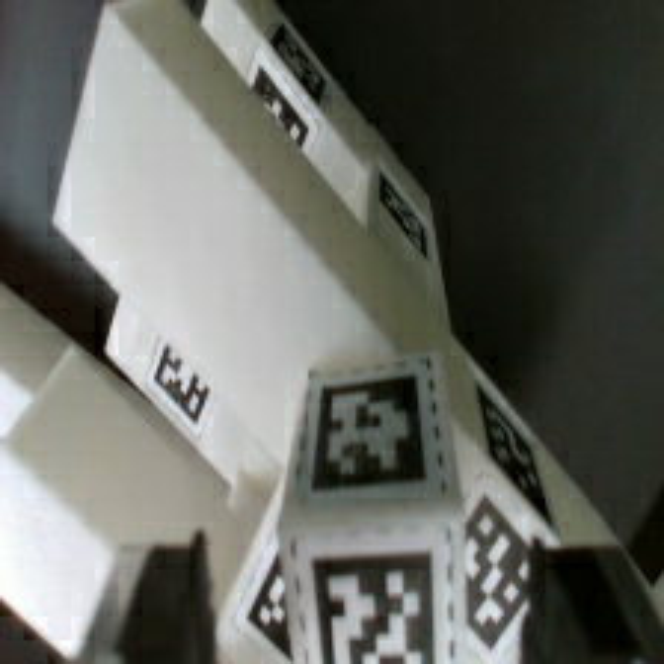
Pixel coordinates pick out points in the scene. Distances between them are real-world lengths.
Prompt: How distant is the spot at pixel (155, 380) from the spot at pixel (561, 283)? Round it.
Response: Roughly 7 inches in a straight line.

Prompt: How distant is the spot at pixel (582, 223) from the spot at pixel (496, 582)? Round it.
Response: Roughly 5 inches in a straight line.

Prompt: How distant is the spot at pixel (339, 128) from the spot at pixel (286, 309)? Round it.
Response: Roughly 3 inches in a straight line.

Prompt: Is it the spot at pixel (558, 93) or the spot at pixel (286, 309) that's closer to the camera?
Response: Looks like the spot at pixel (286, 309).

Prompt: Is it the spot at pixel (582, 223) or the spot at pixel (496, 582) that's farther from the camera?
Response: The spot at pixel (582, 223) is the more distant one.

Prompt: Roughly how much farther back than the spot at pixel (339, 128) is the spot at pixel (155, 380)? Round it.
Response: I'd say 1 inch.

